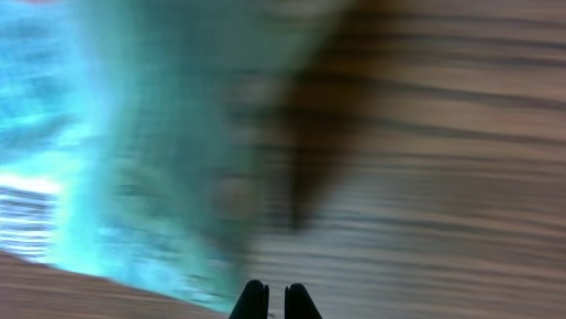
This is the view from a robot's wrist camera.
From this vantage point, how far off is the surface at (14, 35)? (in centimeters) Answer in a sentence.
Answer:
Along the camera's viewing axis, the surface at (14, 35) is 8.4 cm out.
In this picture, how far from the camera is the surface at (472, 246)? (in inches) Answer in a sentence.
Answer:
The camera sees the surface at (472, 246) at a depth of 4.1 in.
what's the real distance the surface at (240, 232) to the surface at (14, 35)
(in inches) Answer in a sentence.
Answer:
The vector from the surface at (240, 232) to the surface at (14, 35) has a length of 3.0 in.
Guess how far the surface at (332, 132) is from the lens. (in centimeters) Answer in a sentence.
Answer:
The surface at (332, 132) appears at a camera distance of 9.2 cm.
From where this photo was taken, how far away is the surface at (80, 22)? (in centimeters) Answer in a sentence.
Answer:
The depth of the surface at (80, 22) is 8.2 cm.
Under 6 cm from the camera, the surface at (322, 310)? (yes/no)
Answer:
No.
